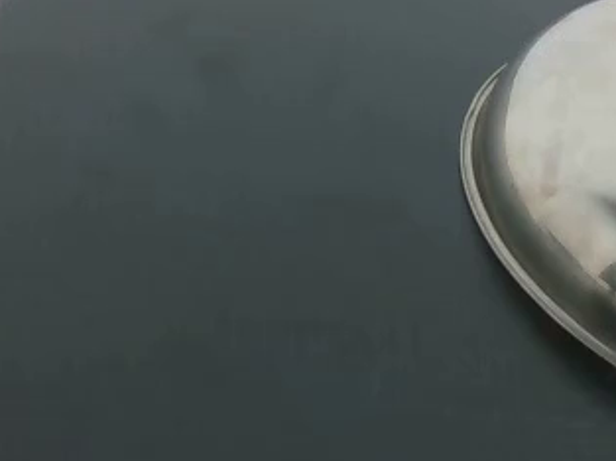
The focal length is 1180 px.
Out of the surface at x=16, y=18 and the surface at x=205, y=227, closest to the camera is the surface at x=205, y=227.
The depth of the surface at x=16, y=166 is 37.2 cm.
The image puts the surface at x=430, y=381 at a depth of 32.2 cm.
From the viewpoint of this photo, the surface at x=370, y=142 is 40.3 cm away.
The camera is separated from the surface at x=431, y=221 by 37.4 cm.
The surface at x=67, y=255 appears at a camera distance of 34.3 cm.
